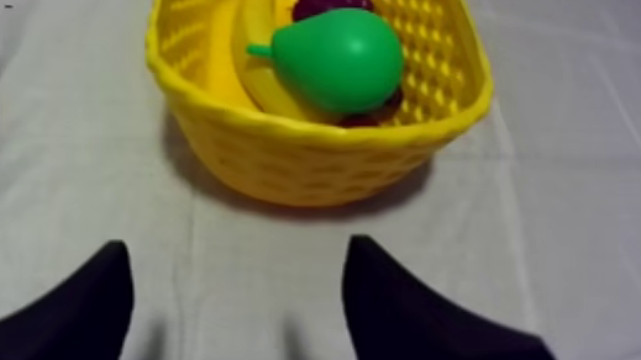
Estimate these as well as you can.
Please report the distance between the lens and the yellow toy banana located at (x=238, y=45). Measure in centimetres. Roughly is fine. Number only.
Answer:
34
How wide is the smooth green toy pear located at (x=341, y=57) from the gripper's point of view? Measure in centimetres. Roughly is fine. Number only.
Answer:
7
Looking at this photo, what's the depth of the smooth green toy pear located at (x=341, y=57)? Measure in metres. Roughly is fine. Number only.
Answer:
0.27
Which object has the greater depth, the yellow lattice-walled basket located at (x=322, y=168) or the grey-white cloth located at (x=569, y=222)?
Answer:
grey-white cloth
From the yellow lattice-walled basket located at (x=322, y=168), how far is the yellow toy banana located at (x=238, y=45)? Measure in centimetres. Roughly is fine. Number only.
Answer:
14
